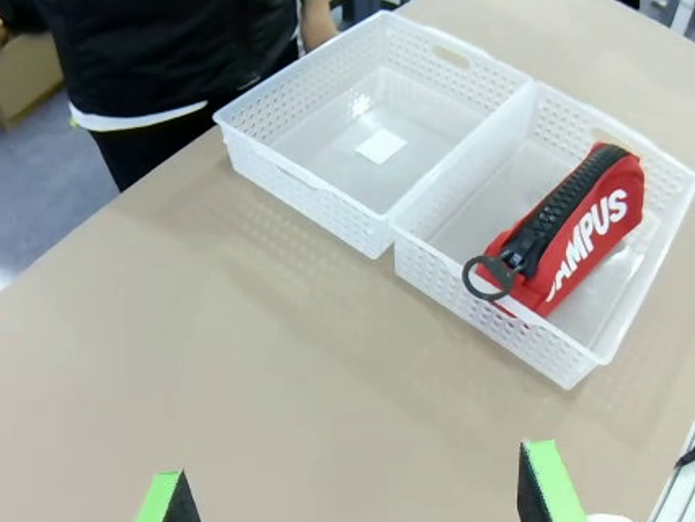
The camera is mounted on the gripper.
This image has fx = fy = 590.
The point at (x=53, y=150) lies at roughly 2006 millimetres from the camera.
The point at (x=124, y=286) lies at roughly 534 millimetres from the camera.
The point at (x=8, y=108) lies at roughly 2012 millimetres from the camera.
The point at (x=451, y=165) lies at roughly 545 millimetres from the camera.
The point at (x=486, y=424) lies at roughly 466 millimetres from the camera.
